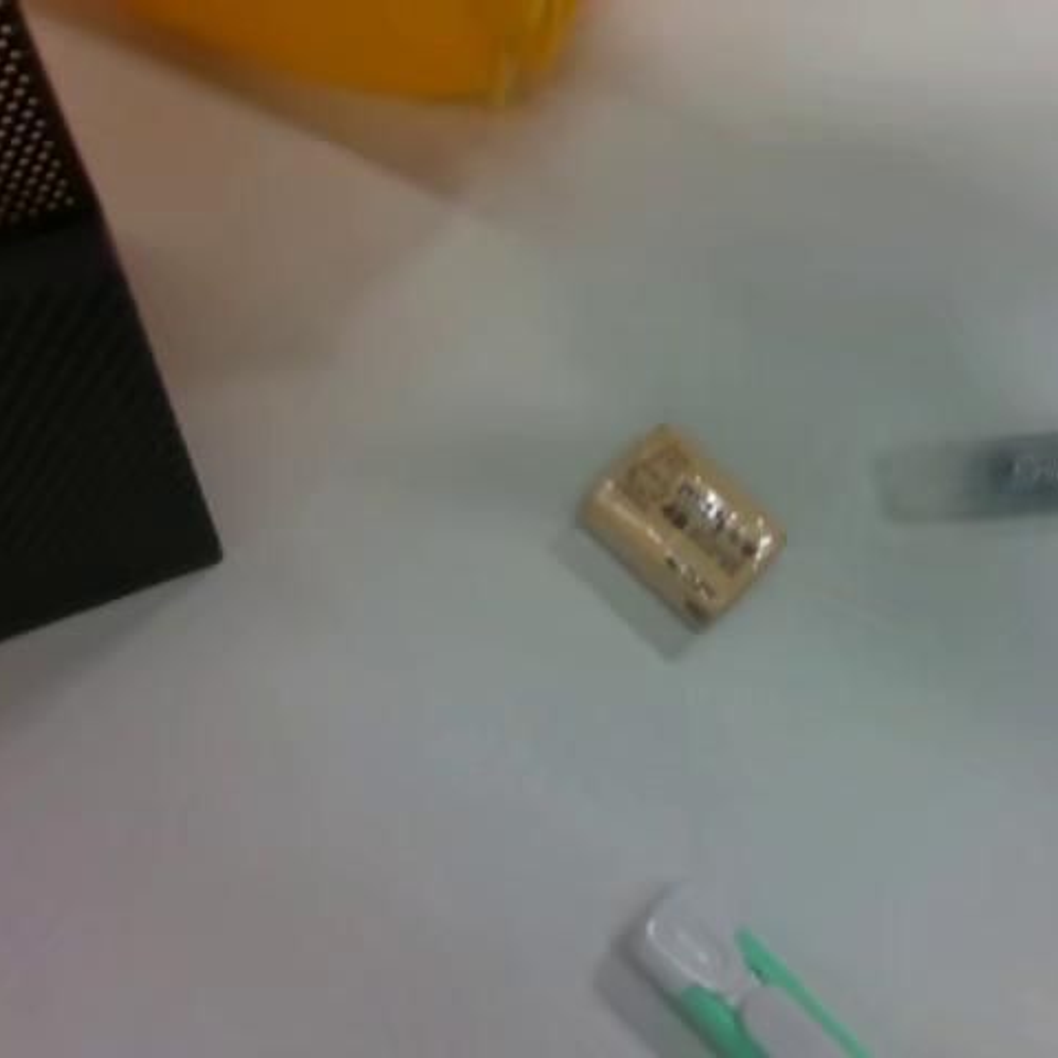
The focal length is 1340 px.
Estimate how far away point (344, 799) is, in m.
0.22
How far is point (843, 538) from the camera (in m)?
0.26
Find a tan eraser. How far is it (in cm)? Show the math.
Pixel: (668, 512)
Opposite edges: (618, 466), (746, 587)
Size in pixels = sqrt((746 - 618)^2 + (587 - 466)^2) = 176 px
Real size: about 3.1 cm
Depth = focal length * real size / size in pixels = 1340 * 3.1 / 176 = 23.6 cm
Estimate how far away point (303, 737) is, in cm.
22.6
